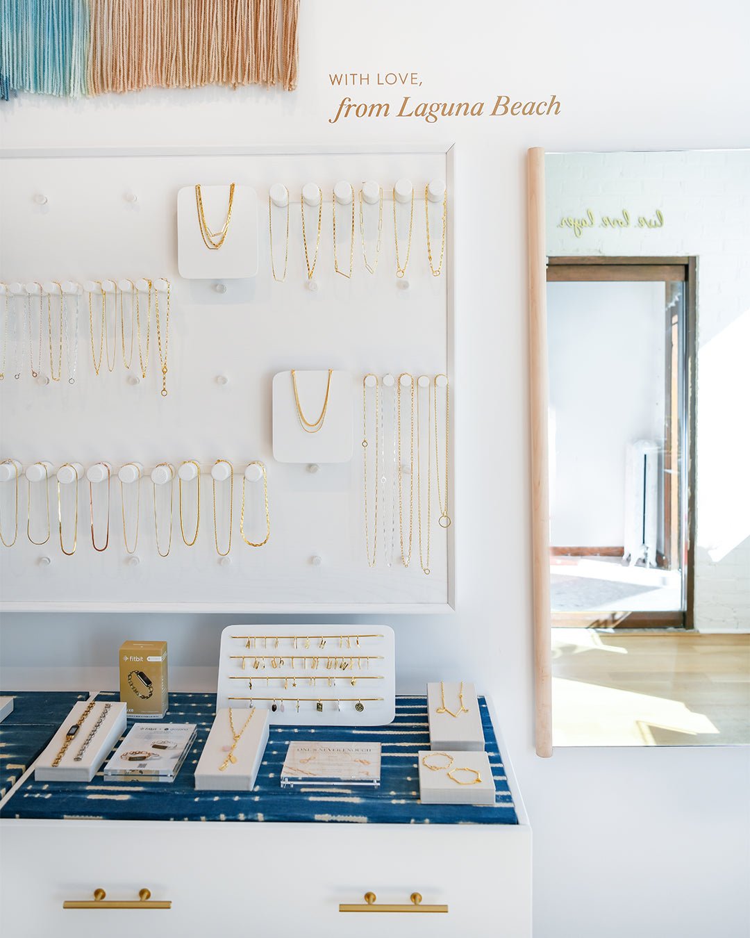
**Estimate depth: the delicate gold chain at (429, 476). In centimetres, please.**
Estimated at 181 centimeters.

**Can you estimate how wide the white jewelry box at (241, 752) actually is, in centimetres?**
About 10 centimeters, judging by the image.

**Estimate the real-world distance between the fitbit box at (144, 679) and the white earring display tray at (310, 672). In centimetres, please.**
Roughly 30 centimeters.

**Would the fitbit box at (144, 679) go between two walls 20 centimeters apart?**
Yes

